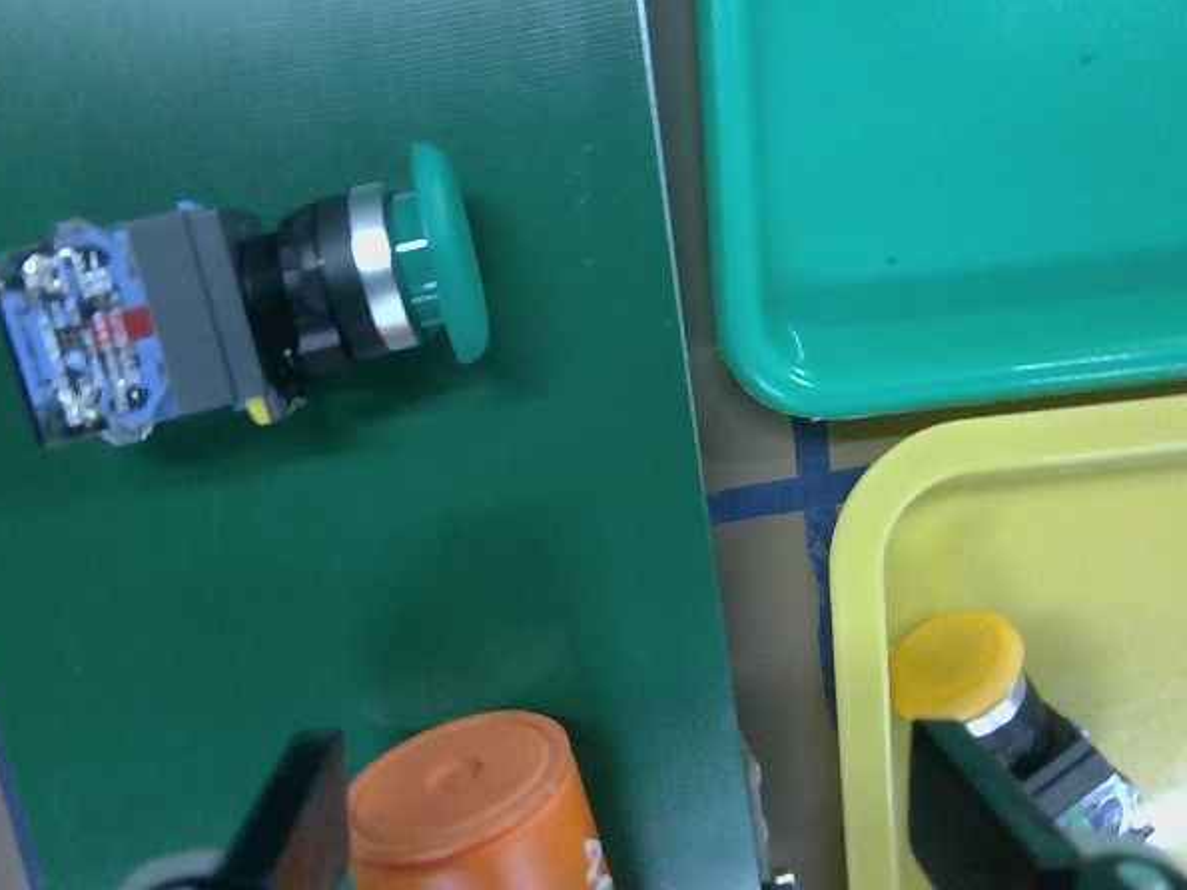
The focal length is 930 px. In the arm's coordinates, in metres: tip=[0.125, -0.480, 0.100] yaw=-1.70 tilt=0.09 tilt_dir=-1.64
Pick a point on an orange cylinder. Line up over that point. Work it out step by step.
Orange cylinder: at (479, 811)
Where the gripper would land: (595, 669)
Offset right in the image ≈ -0.025 m
Offset up in the image ≈ -0.009 m
Image right, in the arm's axes = (cos(yaw), sin(yaw)) = (cos(-1.70), sin(-1.70)) = (-0.129, -0.992)
Image up, in the arm's axes = (-sin(yaw), cos(yaw)) = (0.992, -0.129)
Move = offset right * image right + offset up * image up = -0.025 * (-0.129, -0.992) + (-0.009) * (0.992, -0.129) = (-0.006, 0.026) m
Goal = tip + move = (0.125, -0.480) + (-0.006, 0.026) = (0.119, -0.454) m
Length of the move = sqrt((-0.006)^2 + 0.026^2) = 0.027 m
Lined up before moving (within 0.02 m)? 0.027 >= 0.02, so no
